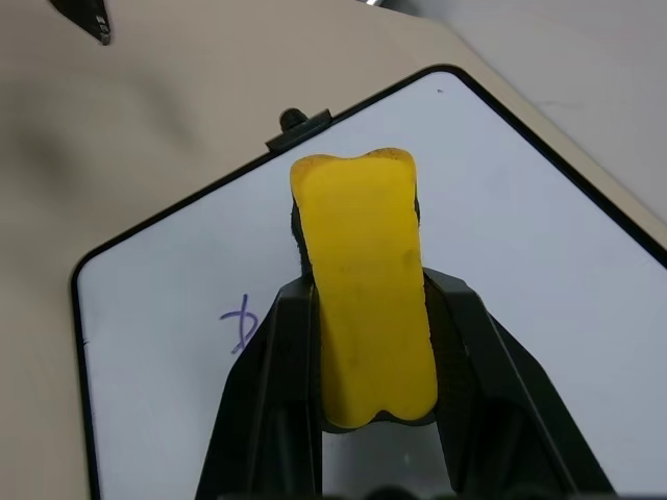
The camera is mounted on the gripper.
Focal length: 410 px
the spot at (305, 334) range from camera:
2.9 inches
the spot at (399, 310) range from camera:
3.3 inches
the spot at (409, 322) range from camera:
3.3 inches
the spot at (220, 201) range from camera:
7.2 inches
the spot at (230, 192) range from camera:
7.2 inches
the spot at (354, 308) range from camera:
3.3 inches
